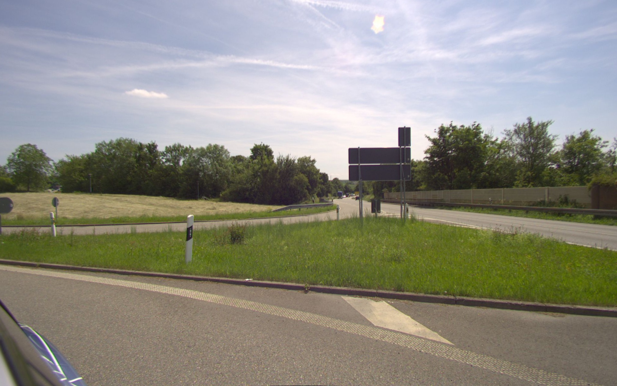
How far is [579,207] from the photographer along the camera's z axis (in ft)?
67.8

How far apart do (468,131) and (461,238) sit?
34.7m

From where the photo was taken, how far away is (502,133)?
37750 mm

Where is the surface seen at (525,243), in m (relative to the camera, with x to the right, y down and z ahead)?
(5.43, 1.22, 7.84)

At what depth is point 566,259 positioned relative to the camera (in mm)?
6274

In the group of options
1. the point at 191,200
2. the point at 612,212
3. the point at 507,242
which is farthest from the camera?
the point at 191,200

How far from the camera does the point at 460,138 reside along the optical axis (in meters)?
39.8

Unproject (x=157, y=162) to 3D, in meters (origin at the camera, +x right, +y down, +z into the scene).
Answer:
(-28.70, -5.52, 62.94)

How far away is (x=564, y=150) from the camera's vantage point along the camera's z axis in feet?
115

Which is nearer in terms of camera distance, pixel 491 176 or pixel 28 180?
pixel 491 176

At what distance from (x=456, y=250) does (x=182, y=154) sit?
62.0 m

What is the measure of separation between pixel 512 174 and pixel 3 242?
41.1 metres

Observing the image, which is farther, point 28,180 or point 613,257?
point 28,180

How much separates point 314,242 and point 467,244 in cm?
406

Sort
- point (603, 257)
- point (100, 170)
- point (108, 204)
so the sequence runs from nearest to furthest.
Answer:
point (603, 257)
point (108, 204)
point (100, 170)

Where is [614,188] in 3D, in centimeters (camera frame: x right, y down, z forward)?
(1755, -19, 1812)

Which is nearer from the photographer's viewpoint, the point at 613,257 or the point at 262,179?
the point at 613,257

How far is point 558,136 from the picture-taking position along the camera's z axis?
3420cm

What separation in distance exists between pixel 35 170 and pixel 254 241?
84.3 m

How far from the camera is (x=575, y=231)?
14.0 metres

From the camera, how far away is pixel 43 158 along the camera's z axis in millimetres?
70224

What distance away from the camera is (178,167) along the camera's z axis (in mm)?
63227

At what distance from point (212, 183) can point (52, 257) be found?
170 feet
